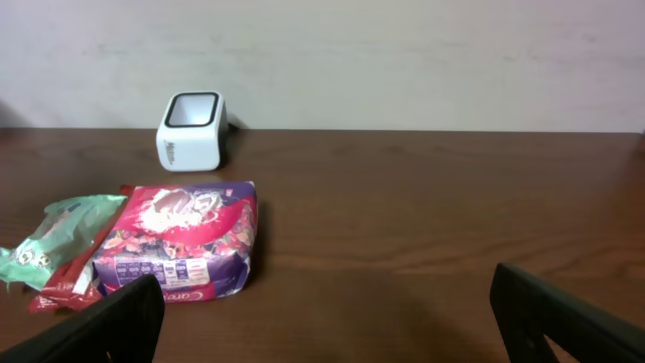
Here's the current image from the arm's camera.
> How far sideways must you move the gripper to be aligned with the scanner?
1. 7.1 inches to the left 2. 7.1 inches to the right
1
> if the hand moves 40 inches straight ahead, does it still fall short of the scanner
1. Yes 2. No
2
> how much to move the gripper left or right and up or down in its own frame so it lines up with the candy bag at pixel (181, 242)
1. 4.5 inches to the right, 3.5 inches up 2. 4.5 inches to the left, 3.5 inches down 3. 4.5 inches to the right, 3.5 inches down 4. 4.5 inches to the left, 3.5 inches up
2
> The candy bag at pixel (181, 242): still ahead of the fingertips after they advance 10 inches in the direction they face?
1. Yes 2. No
2
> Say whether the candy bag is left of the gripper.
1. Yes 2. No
1
